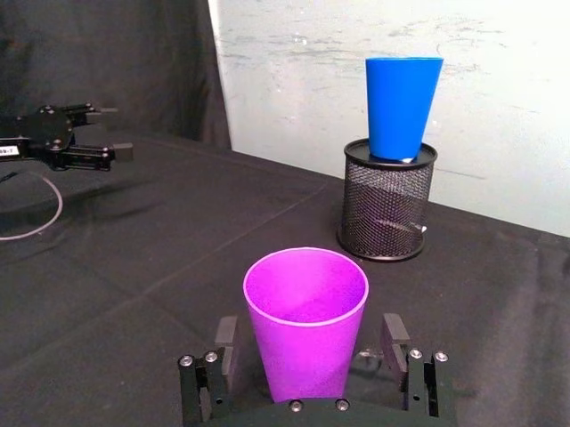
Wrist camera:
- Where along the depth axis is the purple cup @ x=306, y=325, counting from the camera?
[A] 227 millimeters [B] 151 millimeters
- B
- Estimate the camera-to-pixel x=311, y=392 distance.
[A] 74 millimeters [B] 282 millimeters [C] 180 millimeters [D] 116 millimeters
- C
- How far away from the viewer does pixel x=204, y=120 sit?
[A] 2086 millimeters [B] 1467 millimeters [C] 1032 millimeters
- C
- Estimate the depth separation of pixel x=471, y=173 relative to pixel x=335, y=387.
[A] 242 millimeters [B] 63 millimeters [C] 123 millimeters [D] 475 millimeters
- D
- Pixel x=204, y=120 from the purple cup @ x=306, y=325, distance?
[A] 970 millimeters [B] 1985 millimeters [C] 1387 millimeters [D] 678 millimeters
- A
